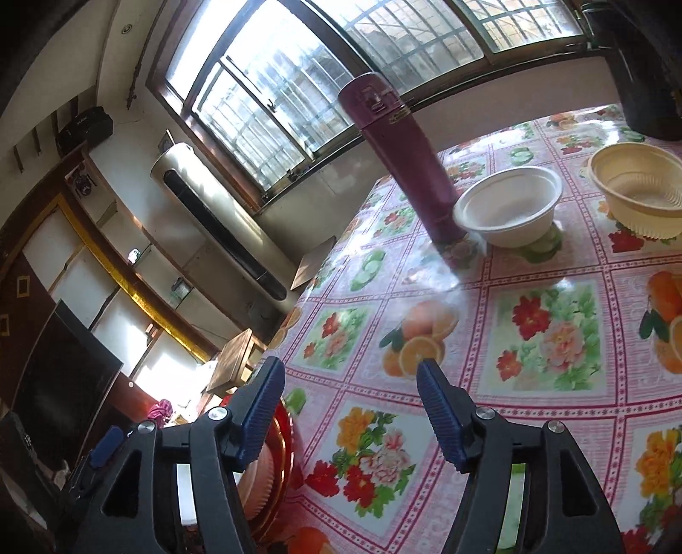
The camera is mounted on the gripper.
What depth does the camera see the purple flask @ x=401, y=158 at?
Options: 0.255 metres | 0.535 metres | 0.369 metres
0.255 metres
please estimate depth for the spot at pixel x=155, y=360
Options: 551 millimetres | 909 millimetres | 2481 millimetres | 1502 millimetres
1502 millimetres
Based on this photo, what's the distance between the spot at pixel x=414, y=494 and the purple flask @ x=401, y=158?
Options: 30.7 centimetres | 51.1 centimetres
30.7 centimetres
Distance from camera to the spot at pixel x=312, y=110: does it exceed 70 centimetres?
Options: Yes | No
Yes
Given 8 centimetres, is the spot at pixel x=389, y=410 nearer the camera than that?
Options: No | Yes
No
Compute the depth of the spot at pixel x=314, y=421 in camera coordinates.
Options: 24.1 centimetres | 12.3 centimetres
24.1 centimetres
